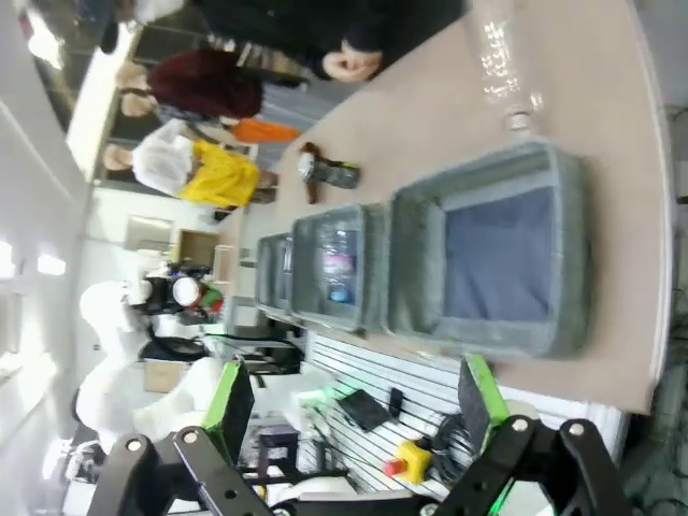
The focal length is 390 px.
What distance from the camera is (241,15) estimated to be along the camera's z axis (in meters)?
0.703

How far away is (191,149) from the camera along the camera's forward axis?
8.465ft

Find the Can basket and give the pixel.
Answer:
(484, 337)

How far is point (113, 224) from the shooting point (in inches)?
208.79

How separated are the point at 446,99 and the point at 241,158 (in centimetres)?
240.0

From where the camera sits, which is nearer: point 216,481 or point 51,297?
point 216,481

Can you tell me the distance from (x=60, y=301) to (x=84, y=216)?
1624mm

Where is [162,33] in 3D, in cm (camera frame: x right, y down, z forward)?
(-306.0, -392.1, 521.3)

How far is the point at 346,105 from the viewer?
94.3cm

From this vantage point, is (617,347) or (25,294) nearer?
(617,347)

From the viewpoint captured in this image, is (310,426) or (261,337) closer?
(310,426)

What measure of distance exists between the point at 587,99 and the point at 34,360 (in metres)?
4.330

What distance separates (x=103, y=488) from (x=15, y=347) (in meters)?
3.668

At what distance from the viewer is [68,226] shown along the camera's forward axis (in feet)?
13.449

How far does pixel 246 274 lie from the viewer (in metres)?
3.514

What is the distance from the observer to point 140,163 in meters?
2.312

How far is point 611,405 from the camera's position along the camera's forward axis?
0.323m

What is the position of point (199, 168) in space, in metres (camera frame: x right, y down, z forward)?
(-1.030, -0.701, 2.563)
